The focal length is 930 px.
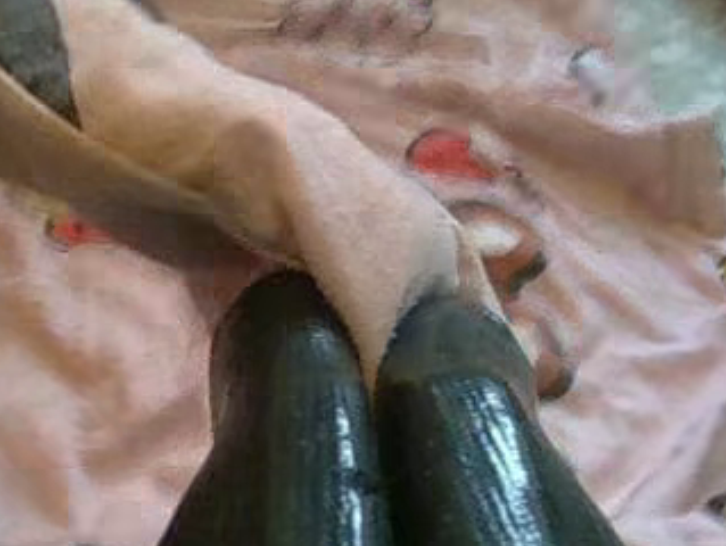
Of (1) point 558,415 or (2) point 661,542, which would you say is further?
(1) point 558,415

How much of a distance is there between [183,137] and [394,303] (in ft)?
0.082

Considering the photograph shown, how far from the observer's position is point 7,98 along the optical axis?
3.31 inches

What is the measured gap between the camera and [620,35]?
99.1 centimetres

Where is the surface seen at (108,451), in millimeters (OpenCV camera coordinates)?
(-123, 86, 436)

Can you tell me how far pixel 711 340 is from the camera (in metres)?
0.622

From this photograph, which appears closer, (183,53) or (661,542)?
(183,53)

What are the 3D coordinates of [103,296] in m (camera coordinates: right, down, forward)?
(-0.145, 0.013, 0.503)

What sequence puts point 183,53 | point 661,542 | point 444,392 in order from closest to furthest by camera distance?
1. point 444,392
2. point 183,53
3. point 661,542

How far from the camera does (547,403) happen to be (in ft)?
1.801

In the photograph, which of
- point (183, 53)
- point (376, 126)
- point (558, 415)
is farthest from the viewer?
point (376, 126)

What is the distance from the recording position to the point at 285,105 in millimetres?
87

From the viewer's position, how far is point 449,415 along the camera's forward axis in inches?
2.62

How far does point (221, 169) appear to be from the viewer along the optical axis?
0.084m

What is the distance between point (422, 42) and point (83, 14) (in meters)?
0.756

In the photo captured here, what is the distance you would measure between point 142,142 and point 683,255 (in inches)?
25.99

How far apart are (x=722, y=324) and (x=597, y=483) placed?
188 mm

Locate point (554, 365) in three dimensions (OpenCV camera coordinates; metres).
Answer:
(0.115, 0.056, 0.572)

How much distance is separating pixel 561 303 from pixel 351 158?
541 mm

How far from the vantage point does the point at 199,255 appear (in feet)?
0.293

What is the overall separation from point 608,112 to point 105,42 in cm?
75.6

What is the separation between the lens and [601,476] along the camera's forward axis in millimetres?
516

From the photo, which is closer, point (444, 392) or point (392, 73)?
point (444, 392)
